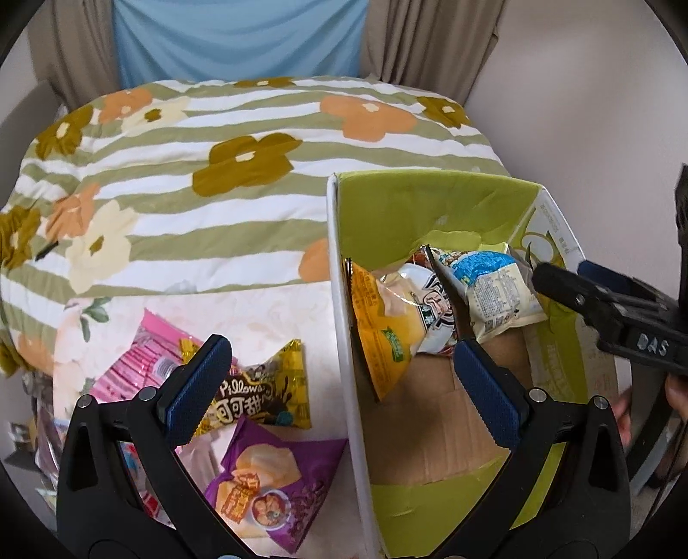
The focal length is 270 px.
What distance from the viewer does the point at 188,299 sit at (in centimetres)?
26.3

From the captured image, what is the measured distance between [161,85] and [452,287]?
1.217 metres

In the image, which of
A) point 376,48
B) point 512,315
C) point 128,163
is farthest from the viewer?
point 376,48

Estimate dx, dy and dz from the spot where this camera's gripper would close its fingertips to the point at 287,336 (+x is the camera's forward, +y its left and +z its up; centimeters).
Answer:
(12.2, 5.5, -3.8)

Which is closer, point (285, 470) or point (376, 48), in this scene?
point (285, 470)

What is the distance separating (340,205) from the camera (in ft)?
0.684

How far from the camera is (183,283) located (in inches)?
16.99

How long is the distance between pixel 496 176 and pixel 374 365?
8.29 inches

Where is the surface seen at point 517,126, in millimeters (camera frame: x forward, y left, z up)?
(735, -650, 513)

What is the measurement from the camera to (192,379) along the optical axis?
0.233 feet

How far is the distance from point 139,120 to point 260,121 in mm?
468

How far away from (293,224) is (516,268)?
404 millimetres

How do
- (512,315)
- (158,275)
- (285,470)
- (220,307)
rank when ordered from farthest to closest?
(158,275), (220,307), (512,315), (285,470)

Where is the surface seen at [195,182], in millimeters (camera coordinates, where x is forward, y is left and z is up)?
(542, 357, 196)

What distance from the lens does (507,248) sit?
0.960 ft

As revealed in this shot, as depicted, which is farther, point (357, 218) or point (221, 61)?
point (221, 61)

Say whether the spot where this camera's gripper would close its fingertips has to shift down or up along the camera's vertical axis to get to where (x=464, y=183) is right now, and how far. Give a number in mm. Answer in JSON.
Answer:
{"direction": "up", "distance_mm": 110}

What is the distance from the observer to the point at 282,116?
2.148 ft

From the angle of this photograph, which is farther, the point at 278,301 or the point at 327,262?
the point at 327,262

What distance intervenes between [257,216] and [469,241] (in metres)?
0.391

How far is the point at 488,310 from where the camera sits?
20.3cm

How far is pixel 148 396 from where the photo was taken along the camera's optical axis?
0.191 ft

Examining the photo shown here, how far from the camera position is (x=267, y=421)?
0.179 meters

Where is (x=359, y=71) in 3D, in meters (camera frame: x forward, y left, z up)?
(0.928, -0.067, 0.832)

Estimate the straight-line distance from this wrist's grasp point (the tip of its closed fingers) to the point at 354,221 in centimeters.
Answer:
12.1

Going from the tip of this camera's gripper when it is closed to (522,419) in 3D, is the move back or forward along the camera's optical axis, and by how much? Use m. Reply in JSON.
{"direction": "back", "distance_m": 0.076}

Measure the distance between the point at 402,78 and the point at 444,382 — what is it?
1.196 metres
